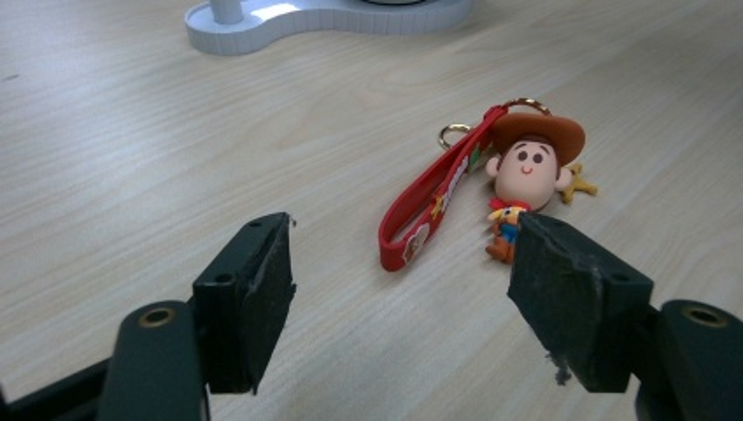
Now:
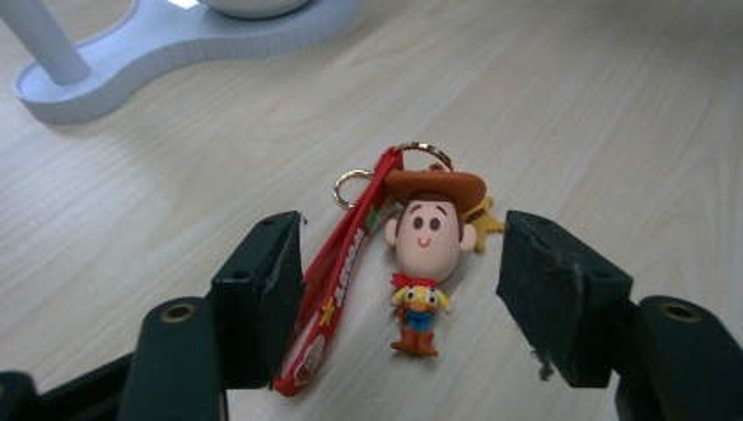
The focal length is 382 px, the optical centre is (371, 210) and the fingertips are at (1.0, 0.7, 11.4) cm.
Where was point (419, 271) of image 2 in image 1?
[519, 194]
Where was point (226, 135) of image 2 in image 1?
[348, 83]
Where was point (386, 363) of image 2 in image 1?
[478, 265]
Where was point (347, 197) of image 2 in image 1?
[450, 141]
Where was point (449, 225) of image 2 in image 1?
[550, 162]
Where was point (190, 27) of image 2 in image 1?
[326, 0]
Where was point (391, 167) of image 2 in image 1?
[499, 116]
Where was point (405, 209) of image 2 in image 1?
[510, 148]
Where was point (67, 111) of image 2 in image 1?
[221, 42]
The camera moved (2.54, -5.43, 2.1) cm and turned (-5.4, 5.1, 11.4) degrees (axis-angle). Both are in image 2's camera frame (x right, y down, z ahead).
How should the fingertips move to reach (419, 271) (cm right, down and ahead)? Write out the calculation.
Same point in image 1: (519, 194)
Lens distortion: small
With the camera's turn undone = (519, 194) rotated by (5.4, -5.1, -11.4) degrees = (473, 134)
Parallax in y = 134 - 271 = -137 px
Pixels from centre = 134 - 210 = -76 px
Depth = (focal length × move down - pixels from centre × move ahead) / parallax = (382 × (-5.43) - (-76) × 2.1) / (-137) = (-2074.26 - (-159.6)) / (-137) = -1914.66 / (-137) = 14.0 cm
Right of the camera = (x - centre x) × depth / focal length = (419 - 371) × 14.0 / 382 = 1.8 cm
Down from the camera = (y - centre y) × depth / focal length = (271 - 210) × 14.0 / 382 = 2.2 cm
From the fingertips = (right, down, depth) - fingertips = (1.8, 2.2, 14.0) - (1.0, 0.7, 11.4) = (0.8, 1.5, 2.6) cm
Would the fingertips close on that exact spot? no
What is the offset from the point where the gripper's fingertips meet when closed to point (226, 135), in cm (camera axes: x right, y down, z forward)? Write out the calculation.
Same point in image 1: (348, 83)
Lens distortion: small
With the camera's turn undone = (348, 83) rotated by (5.4, -5.1, -11.4) degrees = (283, 51)
Parallax in y = 51 - 135 = -84 px
Pixels from centre = 51 - 210 = -159 px
Depth = (focal length × move down - pixels from centre × move ahead) / parallax = (382 × (-5.43) - (-159) × 2.1) / (-84) = (-2074.26 - (-333.9)) / (-84) = -1740.36 / (-84) = 20.7 cm
Right of the camera = (x - centre x) × depth / focal length = (226 - 371) × 20.7 / 382 = -7.9 cm
Down from the camera = (y - centre y) × depth / focal length = (135 - 210) × 20.7 / 382 = -4.1 cm
From the fingertips = (right, down, depth) - fingertips = (-7.9, -4.1, 20.7) - (1.0, 0.7, 11.4) = (-8.9, -4.8, 9.3) cm
Would the fingertips close on that exact spot? no
